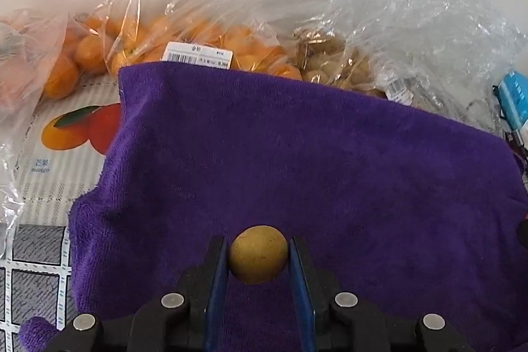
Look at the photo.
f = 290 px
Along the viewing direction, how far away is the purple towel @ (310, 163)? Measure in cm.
roughly 20.2 cm
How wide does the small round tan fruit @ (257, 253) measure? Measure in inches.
roughly 0.9 in
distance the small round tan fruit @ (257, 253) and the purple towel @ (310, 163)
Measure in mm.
roughly 109 mm
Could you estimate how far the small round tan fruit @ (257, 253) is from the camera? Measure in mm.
roughly 106 mm
